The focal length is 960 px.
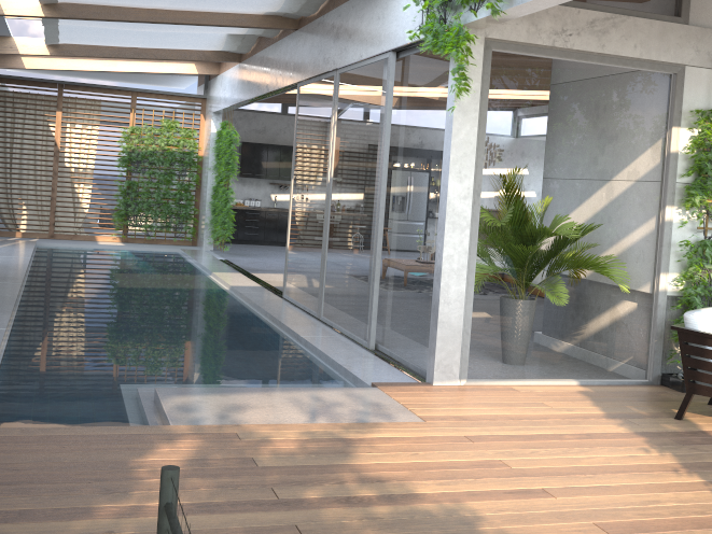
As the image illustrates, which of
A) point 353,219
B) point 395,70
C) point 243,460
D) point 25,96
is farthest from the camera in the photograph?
point 25,96

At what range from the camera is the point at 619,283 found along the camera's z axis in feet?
25.3

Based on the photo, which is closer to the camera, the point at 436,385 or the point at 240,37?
the point at 436,385

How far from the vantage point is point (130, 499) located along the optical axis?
4354mm

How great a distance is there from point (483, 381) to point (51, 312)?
16.4 ft

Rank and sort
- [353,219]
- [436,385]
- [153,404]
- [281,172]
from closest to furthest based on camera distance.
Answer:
[153,404] < [436,385] < [353,219] < [281,172]

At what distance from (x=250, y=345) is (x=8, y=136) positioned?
12364 mm

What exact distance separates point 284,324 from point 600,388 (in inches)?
144

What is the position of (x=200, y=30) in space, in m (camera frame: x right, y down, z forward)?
(-2.13, -3.25, 13.09)

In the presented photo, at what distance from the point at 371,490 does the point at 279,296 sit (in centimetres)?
778

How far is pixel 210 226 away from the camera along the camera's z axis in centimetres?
1851

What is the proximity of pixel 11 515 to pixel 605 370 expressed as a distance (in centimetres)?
503

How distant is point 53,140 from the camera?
19.2 metres

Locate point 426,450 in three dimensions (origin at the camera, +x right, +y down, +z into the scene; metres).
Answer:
(0.40, 1.03, 5.43)

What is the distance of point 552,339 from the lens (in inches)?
298

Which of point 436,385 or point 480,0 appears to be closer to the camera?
point 480,0

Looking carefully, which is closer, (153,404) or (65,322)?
(153,404)

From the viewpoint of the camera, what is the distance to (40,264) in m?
14.9

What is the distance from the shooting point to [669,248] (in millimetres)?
7751

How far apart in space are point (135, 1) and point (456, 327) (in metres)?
5.94

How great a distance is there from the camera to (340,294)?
385 inches

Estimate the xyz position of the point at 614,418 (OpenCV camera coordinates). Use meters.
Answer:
(1.77, 1.04, 6.53)

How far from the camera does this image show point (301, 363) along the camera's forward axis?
827 cm
